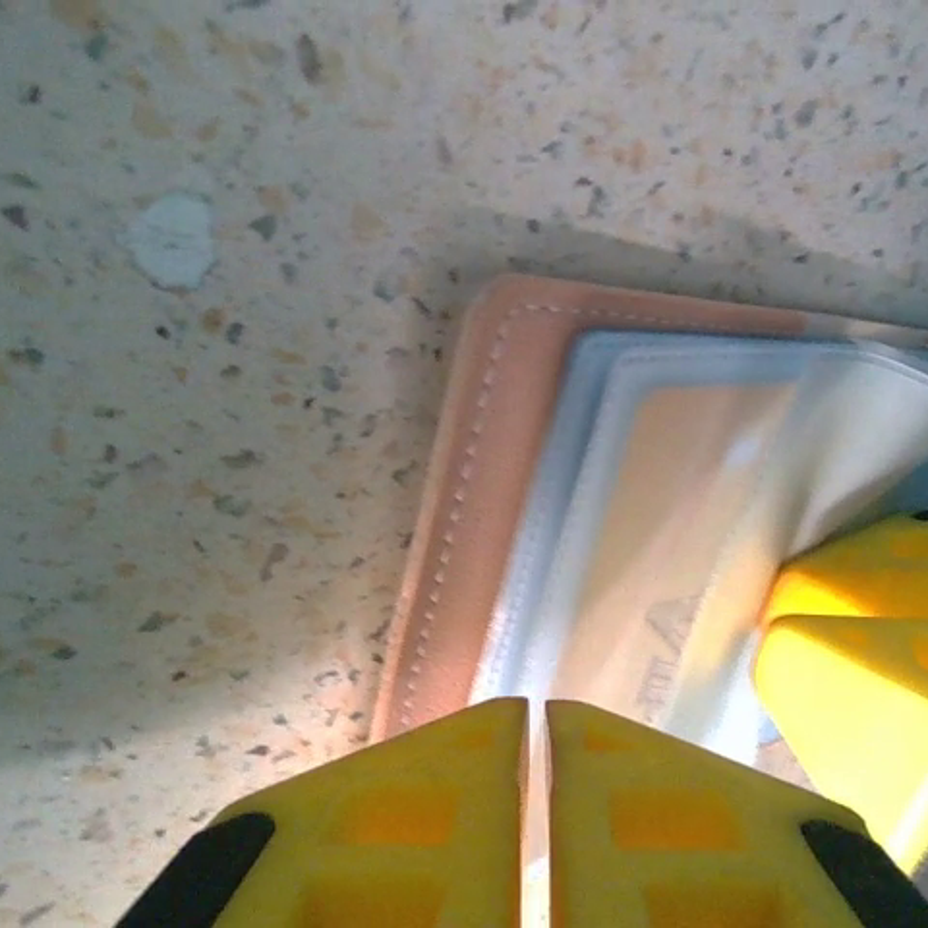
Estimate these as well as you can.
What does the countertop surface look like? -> It's a pale surface speckled with grey, tan and dark flecks.
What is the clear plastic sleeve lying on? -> It's on top of the pink case with the stitched border.
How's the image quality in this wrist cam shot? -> Soft and grainy, with uneven lighting.
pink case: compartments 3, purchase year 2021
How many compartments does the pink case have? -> The pink case has 3 compartments.
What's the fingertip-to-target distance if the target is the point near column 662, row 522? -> 1.5 inches
